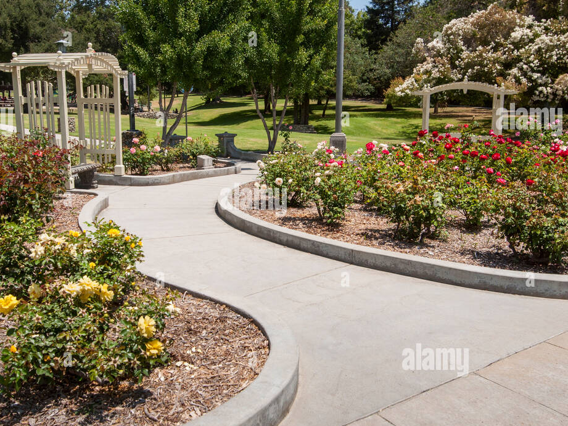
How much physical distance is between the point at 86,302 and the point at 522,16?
25.8 metres

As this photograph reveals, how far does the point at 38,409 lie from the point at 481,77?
24.4 meters

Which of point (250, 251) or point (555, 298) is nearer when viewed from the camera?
point (555, 298)

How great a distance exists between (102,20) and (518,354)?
180ft

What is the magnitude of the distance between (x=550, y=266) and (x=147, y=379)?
4518 millimetres

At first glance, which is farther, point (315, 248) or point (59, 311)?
point (315, 248)

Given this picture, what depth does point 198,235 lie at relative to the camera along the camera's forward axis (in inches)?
291

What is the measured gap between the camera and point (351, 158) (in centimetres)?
1208

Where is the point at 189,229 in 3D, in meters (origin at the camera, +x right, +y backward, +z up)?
(-1.42, -7.74, -0.25)

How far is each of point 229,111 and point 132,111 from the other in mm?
30582

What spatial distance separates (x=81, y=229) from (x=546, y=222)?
17.1 ft

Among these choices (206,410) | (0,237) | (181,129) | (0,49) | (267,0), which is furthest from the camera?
(0,49)

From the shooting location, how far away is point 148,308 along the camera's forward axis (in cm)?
323

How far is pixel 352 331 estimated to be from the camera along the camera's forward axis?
436 centimetres

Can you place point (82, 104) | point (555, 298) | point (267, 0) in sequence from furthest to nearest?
1. point (267, 0)
2. point (82, 104)
3. point (555, 298)

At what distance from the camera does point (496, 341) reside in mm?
4252

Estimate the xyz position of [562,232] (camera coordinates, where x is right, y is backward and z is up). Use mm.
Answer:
(2805, -5491, -199)

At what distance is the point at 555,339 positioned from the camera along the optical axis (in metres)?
4.34

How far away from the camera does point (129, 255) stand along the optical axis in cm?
417

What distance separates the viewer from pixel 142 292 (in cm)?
355

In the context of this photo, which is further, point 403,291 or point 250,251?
point 250,251

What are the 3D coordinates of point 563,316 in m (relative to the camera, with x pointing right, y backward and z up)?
(2.49, -4.82, -0.93)

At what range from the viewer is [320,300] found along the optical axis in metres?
5.01
